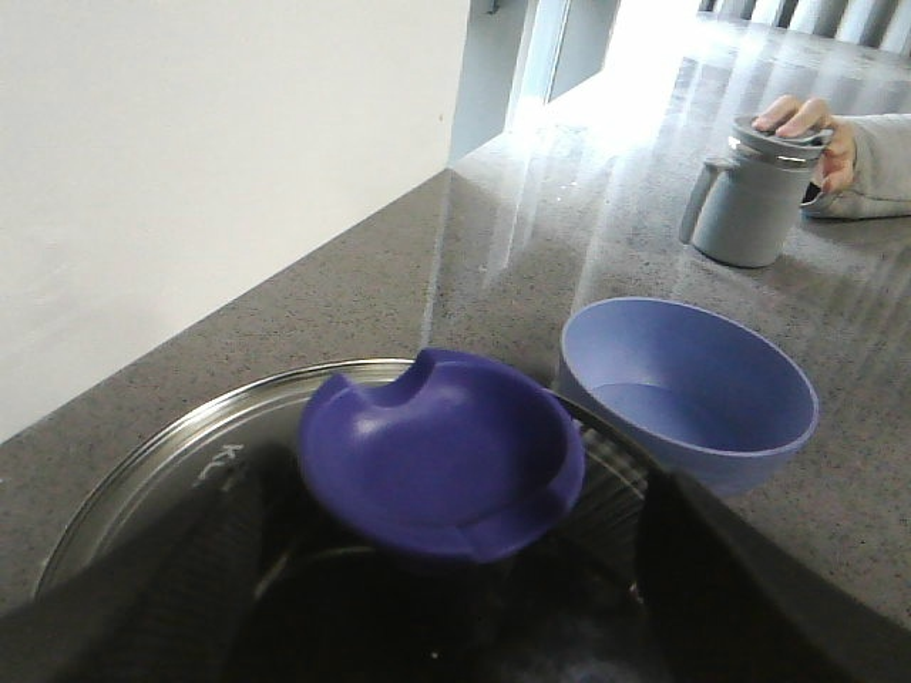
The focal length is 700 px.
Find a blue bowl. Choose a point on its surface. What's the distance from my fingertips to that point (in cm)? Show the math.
Where the fingertips would meet: pixel (453, 512), depth ~ 11.6 cm
Blue bowl: pixel (709, 397), depth ~ 47.4 cm
Forward = object depth - fingertip depth = 47.4 - 11.6 = 35.8 cm
Right of the fingertips ~ 17.1 cm
Down from the fingertips ~ 2.4 cm
Distance = sqrt(forward**2 + right**2 + down**2) = sqrt(35.8**2 + 17.1**2 + 2.4**2) = 39.7 cm
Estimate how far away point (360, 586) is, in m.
0.182
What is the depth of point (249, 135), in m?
0.463
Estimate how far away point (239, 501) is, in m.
0.098
